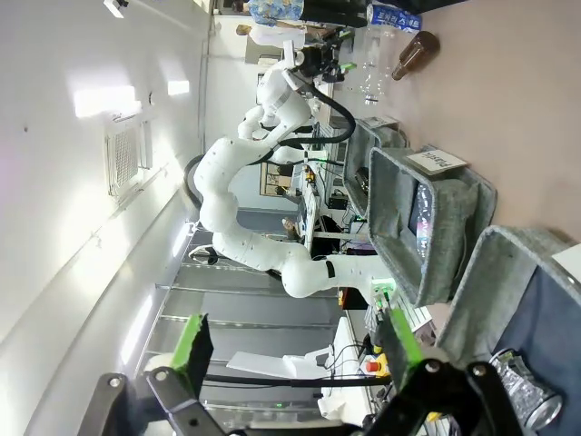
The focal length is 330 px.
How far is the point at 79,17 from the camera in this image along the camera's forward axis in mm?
1743

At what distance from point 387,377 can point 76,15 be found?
287.4 centimetres

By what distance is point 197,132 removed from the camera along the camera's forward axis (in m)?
5.39

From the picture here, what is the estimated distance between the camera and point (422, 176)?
0.46 meters

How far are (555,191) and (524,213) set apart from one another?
6.3 cm

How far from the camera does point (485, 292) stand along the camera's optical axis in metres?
0.38

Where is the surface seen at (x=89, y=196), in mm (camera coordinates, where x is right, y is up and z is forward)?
(-1647, 225, 2319)

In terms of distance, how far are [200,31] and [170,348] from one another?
495.4cm

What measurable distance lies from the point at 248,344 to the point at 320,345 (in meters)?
0.88

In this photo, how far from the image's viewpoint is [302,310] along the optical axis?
4405 mm

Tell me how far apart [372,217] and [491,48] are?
450mm

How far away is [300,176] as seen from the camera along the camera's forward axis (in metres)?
3.26

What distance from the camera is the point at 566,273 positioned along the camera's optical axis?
0.21 metres

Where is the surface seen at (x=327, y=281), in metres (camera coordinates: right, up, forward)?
(0.121, -0.188, 1.068)

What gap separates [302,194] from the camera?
3.10 m

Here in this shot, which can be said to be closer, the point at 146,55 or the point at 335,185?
the point at 335,185

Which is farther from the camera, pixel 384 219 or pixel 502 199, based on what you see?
pixel 384 219

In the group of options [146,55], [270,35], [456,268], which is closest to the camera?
[456,268]

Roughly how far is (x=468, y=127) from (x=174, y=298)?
14.040 feet

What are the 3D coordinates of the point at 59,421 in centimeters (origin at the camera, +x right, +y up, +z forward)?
(-165.3, -140.5, 159.5)

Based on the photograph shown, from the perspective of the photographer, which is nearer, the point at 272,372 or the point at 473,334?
the point at 473,334

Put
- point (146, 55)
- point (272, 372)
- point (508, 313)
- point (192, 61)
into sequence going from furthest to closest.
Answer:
point (192, 61), point (146, 55), point (272, 372), point (508, 313)

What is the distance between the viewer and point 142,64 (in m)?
3.02
